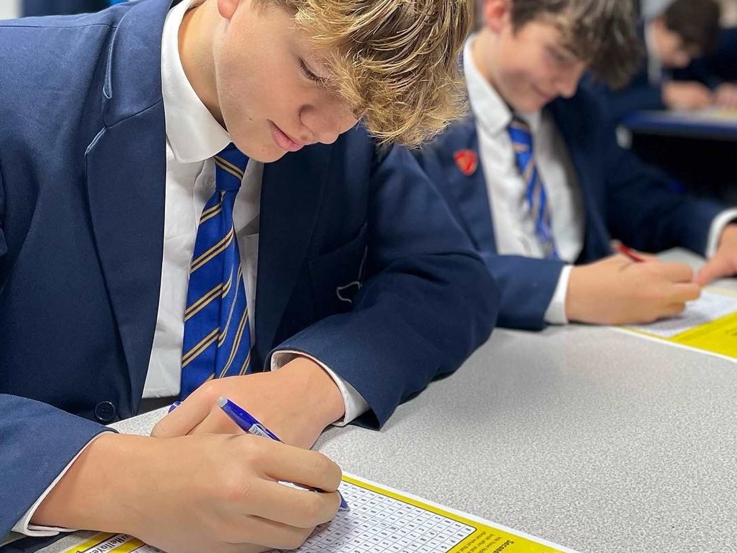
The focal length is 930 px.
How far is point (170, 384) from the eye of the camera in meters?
1.12

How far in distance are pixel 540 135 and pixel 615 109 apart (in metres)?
1.66

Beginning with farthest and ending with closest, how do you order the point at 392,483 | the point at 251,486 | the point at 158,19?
the point at 158,19
the point at 392,483
the point at 251,486

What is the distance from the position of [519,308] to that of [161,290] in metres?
0.48

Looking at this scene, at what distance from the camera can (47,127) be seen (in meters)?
0.96

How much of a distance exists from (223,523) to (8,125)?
47 cm

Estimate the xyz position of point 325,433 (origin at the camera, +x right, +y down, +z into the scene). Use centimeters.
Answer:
(-4, 16, 96)

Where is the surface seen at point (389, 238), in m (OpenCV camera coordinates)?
(0.03, -0.05, 1.21)

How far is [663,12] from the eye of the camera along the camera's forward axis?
14.3 feet

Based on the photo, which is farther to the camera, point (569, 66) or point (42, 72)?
point (569, 66)

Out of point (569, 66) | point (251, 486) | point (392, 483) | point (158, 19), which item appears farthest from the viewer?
point (569, 66)

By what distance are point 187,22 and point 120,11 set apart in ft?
0.25

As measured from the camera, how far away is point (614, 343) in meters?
1.22

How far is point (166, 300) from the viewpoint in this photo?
1.08m

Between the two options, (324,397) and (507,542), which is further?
(324,397)

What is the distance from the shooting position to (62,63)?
3.23 feet

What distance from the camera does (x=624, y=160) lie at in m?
1.91

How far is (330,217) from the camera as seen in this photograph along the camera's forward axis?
1189 millimetres

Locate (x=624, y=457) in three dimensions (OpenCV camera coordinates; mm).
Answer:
(244, 173, 882)

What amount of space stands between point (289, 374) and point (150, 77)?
34 cm

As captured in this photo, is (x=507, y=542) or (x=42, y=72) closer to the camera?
(x=507, y=542)

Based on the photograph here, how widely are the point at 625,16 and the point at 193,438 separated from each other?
1.22 metres

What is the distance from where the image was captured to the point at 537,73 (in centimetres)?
162
